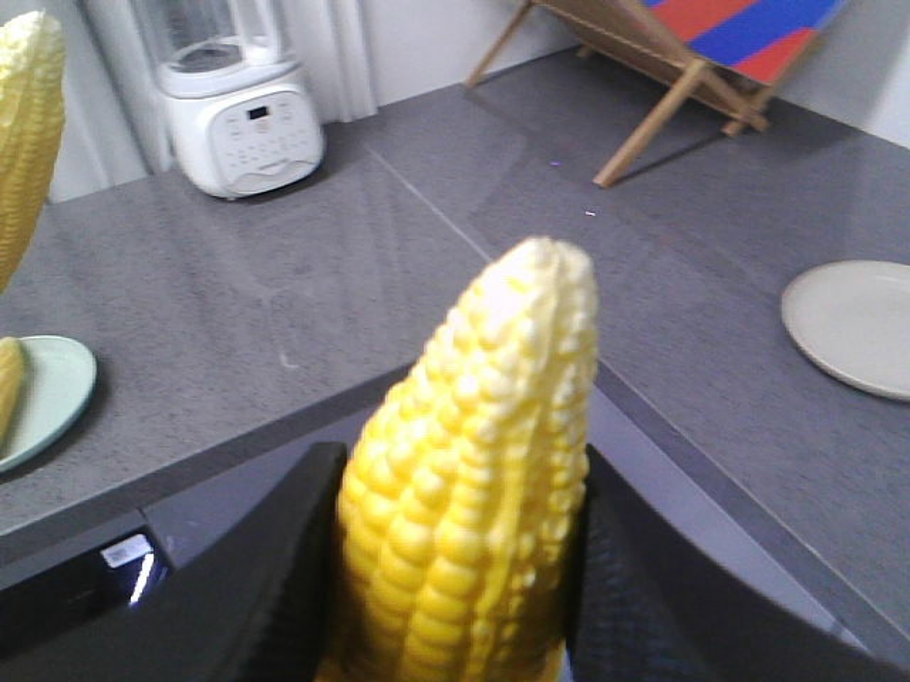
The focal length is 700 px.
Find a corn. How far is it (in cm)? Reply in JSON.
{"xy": [459, 498], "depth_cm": 9.3}
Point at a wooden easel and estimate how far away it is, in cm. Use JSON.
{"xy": [693, 78], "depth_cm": 99.3}
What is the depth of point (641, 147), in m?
1.063
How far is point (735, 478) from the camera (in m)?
0.605
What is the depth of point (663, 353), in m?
0.734
